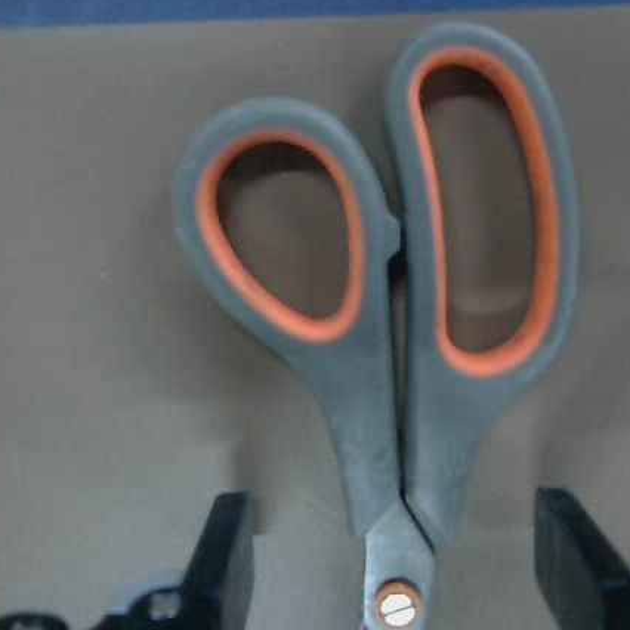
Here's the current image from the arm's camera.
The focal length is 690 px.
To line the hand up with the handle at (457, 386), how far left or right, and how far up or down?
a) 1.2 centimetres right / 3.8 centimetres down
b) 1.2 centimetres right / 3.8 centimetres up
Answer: b
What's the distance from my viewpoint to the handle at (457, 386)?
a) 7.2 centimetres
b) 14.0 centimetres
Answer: b
